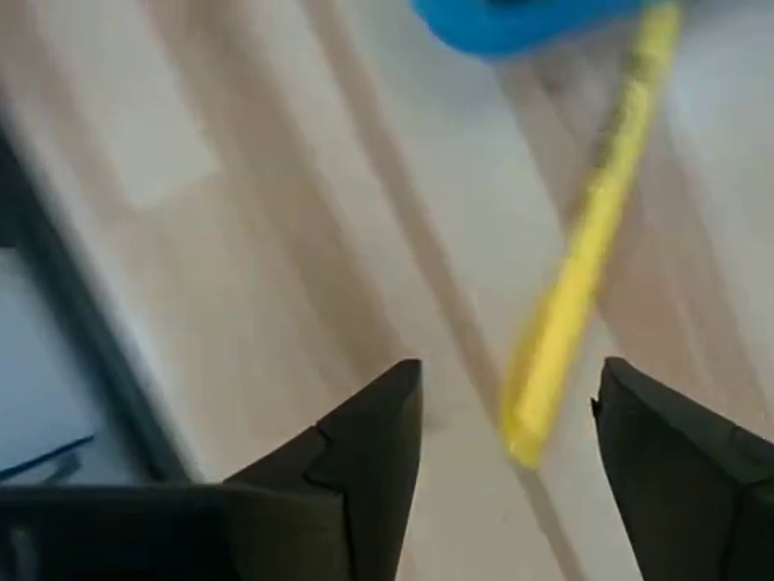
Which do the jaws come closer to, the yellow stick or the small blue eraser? the yellow stick
